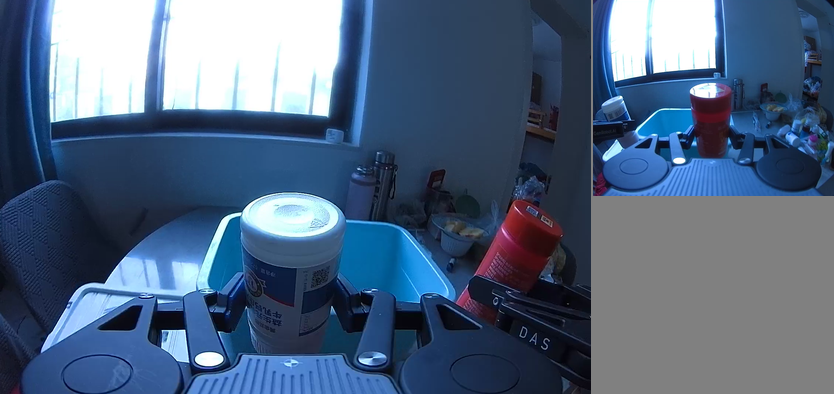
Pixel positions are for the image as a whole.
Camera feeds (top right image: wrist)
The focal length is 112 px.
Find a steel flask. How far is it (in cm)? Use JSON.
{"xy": [738, 93], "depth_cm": 82.3}
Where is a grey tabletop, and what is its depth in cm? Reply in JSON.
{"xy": [743, 120], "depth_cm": 68.7}
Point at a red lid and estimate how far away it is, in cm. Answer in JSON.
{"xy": [711, 104], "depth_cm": 8.9}
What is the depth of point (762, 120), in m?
0.668
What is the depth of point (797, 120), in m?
0.449
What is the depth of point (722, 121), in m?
0.099
